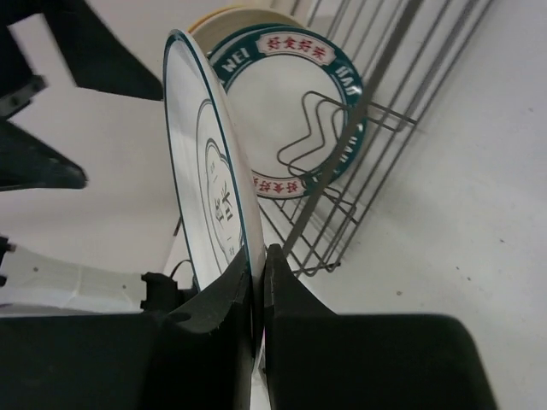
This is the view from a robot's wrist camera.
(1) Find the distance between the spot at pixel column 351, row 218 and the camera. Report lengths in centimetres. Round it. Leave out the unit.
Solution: 37
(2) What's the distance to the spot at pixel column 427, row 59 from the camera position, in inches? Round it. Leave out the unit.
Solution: 13
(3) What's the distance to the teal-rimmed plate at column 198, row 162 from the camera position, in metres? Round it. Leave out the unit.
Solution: 0.21
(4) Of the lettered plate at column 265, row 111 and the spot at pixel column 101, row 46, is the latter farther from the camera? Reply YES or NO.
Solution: NO
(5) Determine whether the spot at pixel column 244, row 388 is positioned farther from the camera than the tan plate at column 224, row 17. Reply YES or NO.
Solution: NO
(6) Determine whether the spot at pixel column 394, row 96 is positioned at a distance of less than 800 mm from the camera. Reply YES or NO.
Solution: YES
